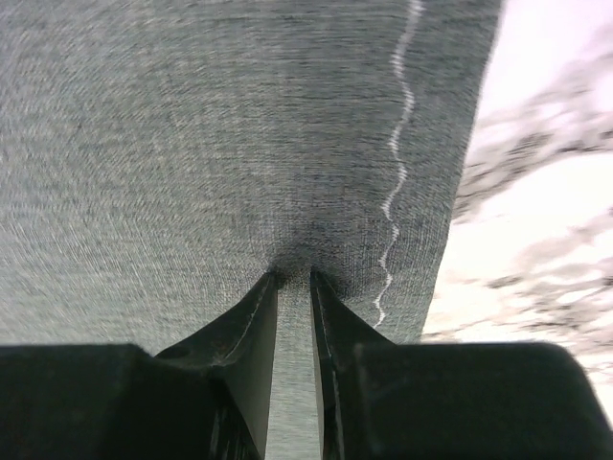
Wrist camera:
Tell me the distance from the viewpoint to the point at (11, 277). Maybe 16.0 cm.
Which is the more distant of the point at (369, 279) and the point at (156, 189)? My answer is the point at (369, 279).
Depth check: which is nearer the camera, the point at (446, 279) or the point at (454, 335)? The point at (446, 279) sits closer.
